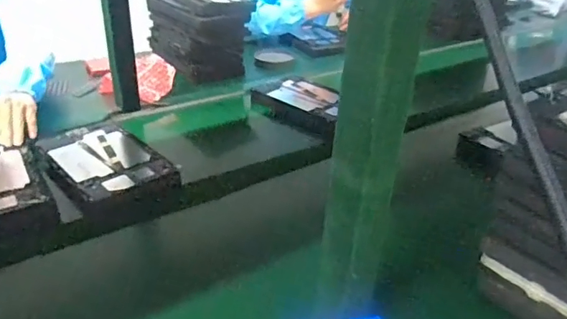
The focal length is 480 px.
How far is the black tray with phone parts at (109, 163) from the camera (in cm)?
83.7
